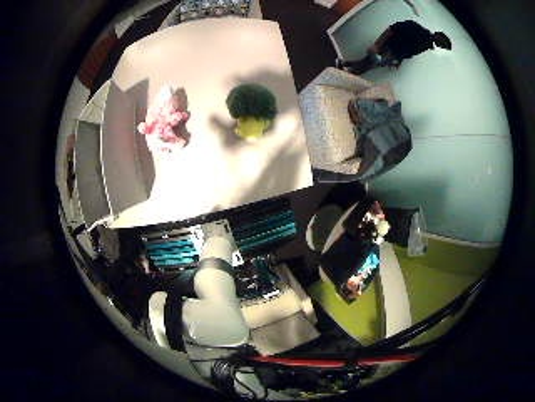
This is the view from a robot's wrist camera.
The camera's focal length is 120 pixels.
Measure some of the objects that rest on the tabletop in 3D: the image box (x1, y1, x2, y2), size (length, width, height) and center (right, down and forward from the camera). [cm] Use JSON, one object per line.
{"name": "green broccoli plush toy", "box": [226, 84, 278, 139], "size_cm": [13.8, 11.9, 8.9], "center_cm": [-4.7, -23.4, 27.6]}

